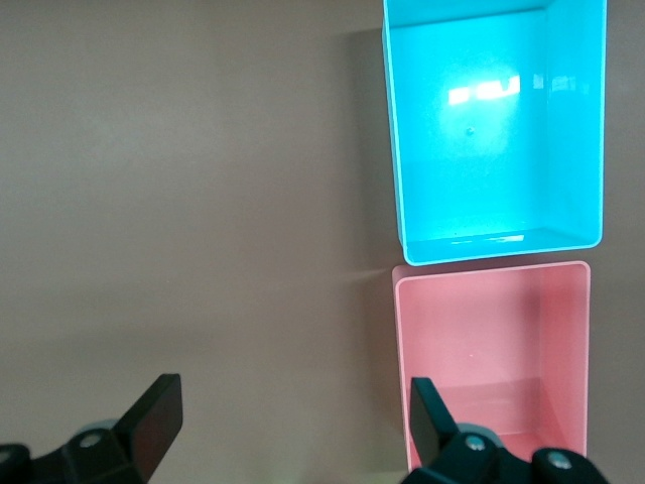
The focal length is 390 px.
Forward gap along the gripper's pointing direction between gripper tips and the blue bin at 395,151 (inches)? 12.9 in
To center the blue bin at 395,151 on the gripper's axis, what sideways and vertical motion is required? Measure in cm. 10.0 cm right / 13.4 cm up
